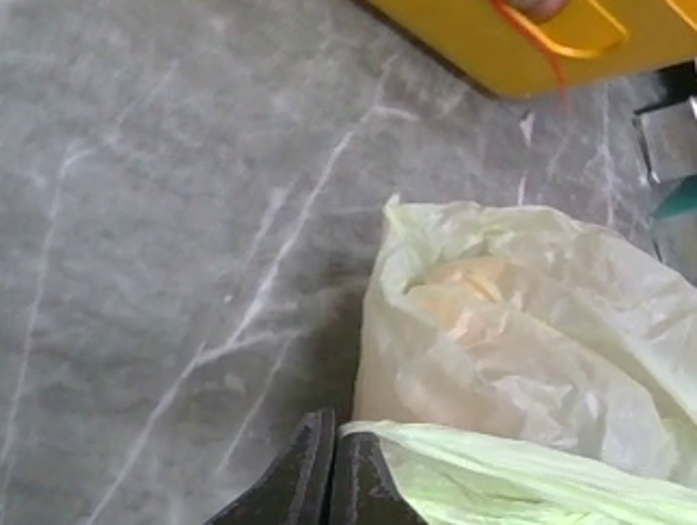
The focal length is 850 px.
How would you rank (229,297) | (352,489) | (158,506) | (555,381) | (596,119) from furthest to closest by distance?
(596,119) → (229,297) → (158,506) → (555,381) → (352,489)

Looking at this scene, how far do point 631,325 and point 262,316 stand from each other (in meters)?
0.127

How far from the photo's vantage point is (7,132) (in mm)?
250

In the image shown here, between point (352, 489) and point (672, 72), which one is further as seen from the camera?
point (672, 72)

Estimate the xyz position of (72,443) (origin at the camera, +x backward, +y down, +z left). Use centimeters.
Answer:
(-24.5, 5.3, 8.1)

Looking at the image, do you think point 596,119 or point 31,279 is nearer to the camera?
point 31,279

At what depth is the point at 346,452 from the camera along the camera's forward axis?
0.395 ft

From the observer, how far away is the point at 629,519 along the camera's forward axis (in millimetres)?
213

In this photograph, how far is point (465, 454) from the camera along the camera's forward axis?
19.7 cm

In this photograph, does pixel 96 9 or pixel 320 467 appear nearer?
pixel 320 467

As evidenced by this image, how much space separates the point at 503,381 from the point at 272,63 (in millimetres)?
163

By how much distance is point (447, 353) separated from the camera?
9.49 inches

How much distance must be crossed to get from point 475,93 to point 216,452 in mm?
236

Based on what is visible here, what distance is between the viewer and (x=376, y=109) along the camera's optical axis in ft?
1.219

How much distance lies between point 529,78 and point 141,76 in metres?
0.195

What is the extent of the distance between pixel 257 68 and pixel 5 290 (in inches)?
5.26

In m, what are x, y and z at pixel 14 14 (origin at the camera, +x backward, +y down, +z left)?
(-0.259, -0.073, 0.099)

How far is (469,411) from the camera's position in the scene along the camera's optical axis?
23.0cm

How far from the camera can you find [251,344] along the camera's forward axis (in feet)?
0.980

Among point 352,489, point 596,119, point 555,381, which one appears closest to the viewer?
point 352,489

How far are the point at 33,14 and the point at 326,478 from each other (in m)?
0.206

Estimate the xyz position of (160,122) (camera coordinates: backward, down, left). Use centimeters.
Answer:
(-29.0, -4.6, 6.3)

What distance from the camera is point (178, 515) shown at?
26.5 centimetres
